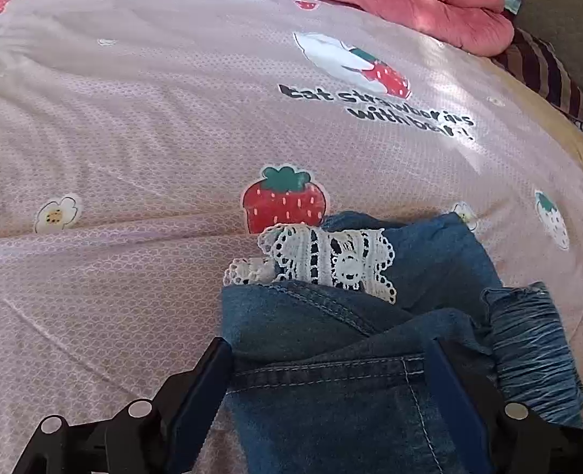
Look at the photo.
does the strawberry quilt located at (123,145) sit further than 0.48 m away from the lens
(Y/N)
N

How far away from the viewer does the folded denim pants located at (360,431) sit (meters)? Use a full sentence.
The distance from the camera to the folded denim pants located at (360,431) is 0.096 m.

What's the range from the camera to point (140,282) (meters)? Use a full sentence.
From the viewpoint of this photo, point (140,282) is 0.160 m away.

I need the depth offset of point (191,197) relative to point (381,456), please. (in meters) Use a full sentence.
The offset in depth of point (191,197) relative to point (381,456) is 0.111 m.

